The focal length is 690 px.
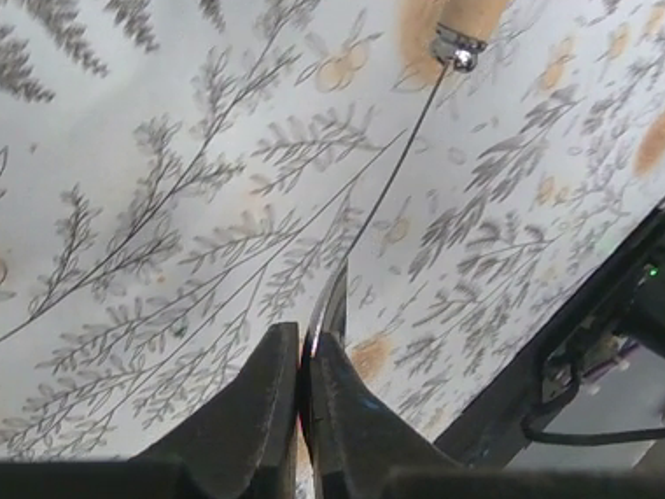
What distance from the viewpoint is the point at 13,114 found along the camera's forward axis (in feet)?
0.447

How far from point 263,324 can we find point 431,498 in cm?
19.4

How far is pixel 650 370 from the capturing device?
0.639 metres

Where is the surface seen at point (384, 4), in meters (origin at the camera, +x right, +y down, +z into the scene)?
(0.014, -0.068, 0.192)

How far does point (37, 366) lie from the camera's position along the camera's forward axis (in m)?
0.171

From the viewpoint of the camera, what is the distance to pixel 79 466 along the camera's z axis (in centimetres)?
3.3

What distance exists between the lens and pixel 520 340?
1.273 feet

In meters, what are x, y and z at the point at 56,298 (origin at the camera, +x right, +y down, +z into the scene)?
(-0.067, 0.012, 0.165)

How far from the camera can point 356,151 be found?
0.702 feet

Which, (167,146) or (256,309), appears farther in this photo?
(256,309)

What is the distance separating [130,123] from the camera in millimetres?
156

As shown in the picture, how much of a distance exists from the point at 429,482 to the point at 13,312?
0.488 ft

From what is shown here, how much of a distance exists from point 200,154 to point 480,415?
0.288 metres

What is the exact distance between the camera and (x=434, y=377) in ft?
1.100

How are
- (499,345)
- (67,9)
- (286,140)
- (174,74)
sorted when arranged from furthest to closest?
(499,345) → (286,140) → (174,74) → (67,9)

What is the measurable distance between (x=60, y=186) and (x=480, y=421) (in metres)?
0.319

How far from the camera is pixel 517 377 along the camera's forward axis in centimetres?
41.4

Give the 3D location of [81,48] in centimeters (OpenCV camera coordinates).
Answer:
(-5.2, -4.1, 14.0)

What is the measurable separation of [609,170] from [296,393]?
0.974 ft

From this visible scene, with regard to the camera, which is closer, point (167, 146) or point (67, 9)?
point (67, 9)

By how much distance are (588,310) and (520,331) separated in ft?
0.240

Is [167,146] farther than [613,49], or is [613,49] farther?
[613,49]

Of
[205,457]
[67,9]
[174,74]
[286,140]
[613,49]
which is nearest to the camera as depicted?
[205,457]
